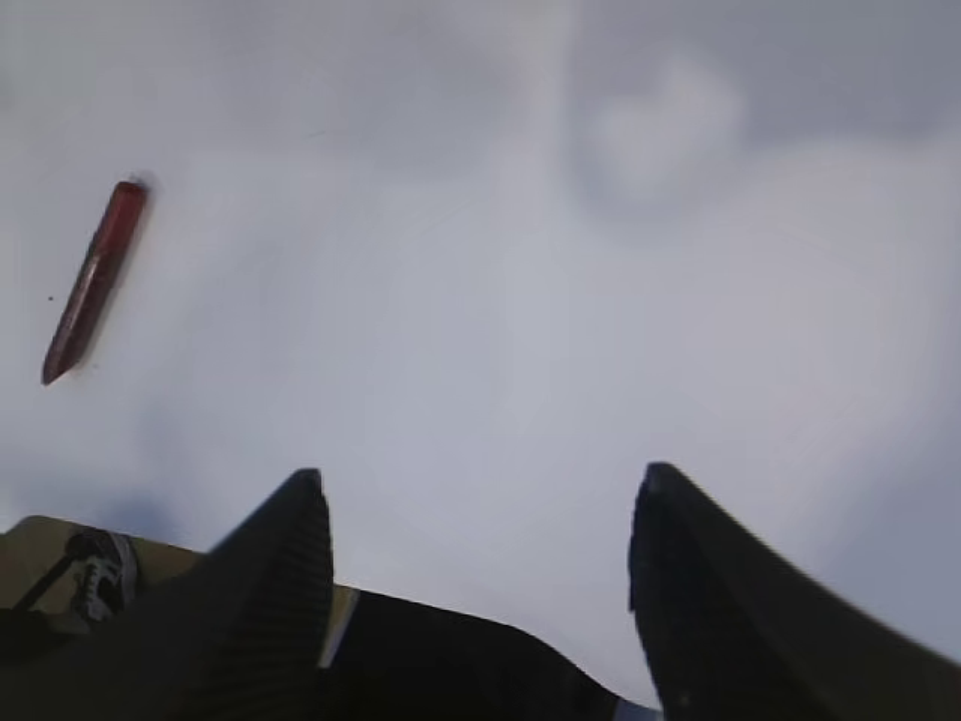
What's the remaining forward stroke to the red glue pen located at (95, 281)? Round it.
23 centimeters

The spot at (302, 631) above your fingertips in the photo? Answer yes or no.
No

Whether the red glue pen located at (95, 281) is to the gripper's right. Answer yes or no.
No

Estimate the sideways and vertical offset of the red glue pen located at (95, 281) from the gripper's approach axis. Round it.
Left by 17 centimeters, then down by 5 centimeters

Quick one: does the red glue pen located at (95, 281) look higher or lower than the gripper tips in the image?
Higher

